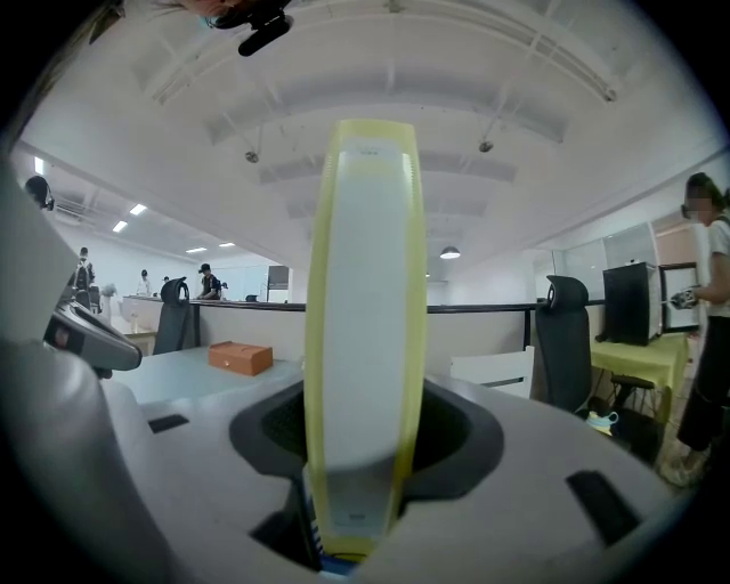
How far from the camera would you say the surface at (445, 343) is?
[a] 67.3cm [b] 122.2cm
[a] 67.3cm
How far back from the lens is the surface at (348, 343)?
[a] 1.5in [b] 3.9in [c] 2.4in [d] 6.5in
[c] 2.4in
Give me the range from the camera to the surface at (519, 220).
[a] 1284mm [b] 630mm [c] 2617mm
[c] 2617mm
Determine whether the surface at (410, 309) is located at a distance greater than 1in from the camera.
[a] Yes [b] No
[a] Yes
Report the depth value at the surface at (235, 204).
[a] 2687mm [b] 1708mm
[a] 2687mm
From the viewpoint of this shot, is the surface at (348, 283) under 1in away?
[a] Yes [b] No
[b] No
